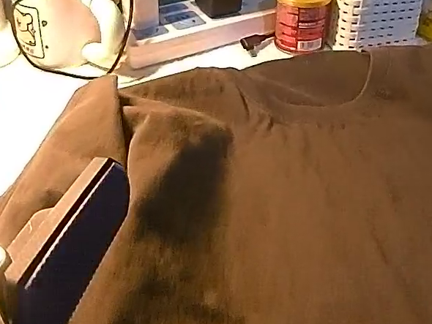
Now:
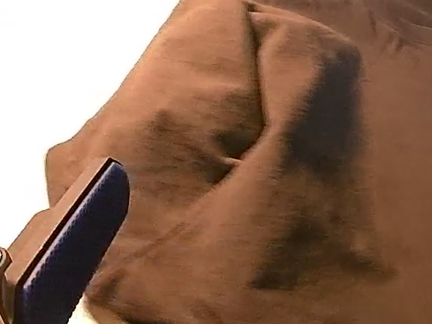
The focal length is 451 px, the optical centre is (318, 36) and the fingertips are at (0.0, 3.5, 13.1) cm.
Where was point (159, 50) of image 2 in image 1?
[51, 141]
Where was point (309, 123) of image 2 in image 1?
[162, 199]
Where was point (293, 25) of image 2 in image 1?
[158, 116]
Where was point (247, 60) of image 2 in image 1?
[118, 147]
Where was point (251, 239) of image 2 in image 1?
[112, 291]
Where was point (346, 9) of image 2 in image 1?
[220, 95]
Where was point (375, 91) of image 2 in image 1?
[244, 167]
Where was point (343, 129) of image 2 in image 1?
[203, 201]
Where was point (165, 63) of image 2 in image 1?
[54, 151]
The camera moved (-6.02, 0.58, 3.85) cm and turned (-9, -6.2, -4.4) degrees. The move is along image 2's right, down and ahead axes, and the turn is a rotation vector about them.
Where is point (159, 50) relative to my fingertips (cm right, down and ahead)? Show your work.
In image 1: (51, 141)
Lens distortion: too large to triangulate
Depth ≈ 23.2 cm
Right of the camera ≈ -8.5 cm
Down from the camera ≈ 0.8 cm
Offset = (right, down, depth) - fingertips = (-8.5, 0.8, 23.2) - (0.0, 3.5, 13.1) = (-8.5, -2.7, 10.1) cm
Would closing now pinch that exact spot? no
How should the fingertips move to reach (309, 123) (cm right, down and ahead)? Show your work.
In image 1: (162, 199)
Lens distortion: too large to triangulate
Depth ≈ 20.6 cm
Right of the camera = (x - centre x) · depth / focal length = (309 - 318) · 20.6 / 451 = -0.4 cm
Down from the camera = (y - centre y) · depth / focal length = (123 - 36) · 20.6 / 451 = 4.0 cm
Offset = (right, down, depth) - fingertips = (-0.4, 4.0, 20.6) - (0.0, 3.5, 13.1) = (-0.4, 0.5, 7.5) cm
Would closing now pinch that exact spot? no
